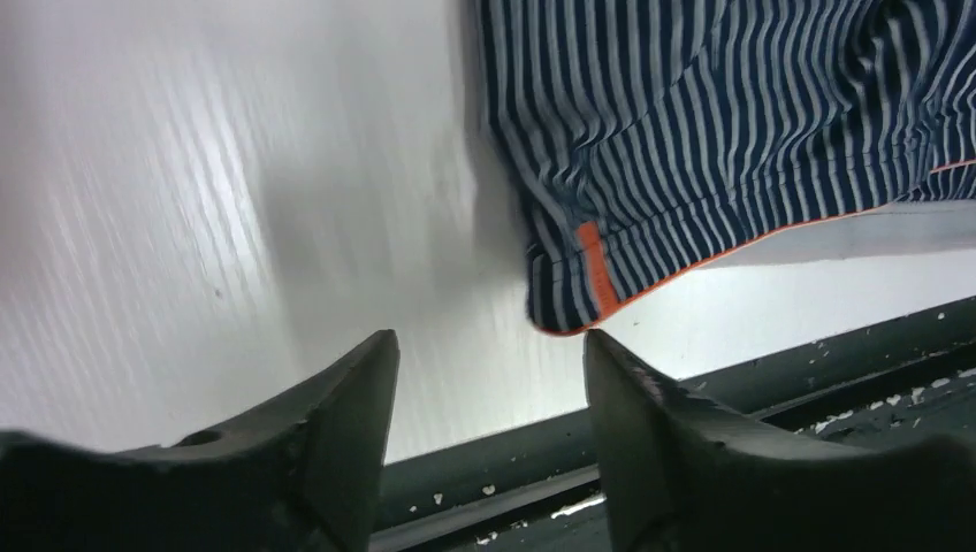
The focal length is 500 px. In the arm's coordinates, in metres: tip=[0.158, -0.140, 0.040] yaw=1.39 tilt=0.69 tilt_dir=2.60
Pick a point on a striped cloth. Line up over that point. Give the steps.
Striped cloth: at (702, 123)
Spot straight below the gripper: (465, 309)
Offset right in the image: about 0.087 m
Offset up in the image: about 0.065 m
Image right, in the arm's axes = (cos(yaw), sin(yaw)) = (cos(1.39), sin(1.39)) = (0.180, 0.984)
Image up, in the arm's axes = (-sin(yaw), cos(yaw)) = (-0.984, 0.180)
Move = offset right * image right + offset up * image up = 0.087 * (0.180, 0.984) + 0.065 * (-0.984, 0.180) = (-0.048, 0.097) m
Target = tip + move = (0.158, -0.140) + (-0.048, 0.097) = (0.110, -0.043) m
Length of the move = sqrt((-0.048)^2 + 0.097^2) = 0.108 m
Lined up before the move (within 0.02 m)? 0.108 >= 0.02, so no
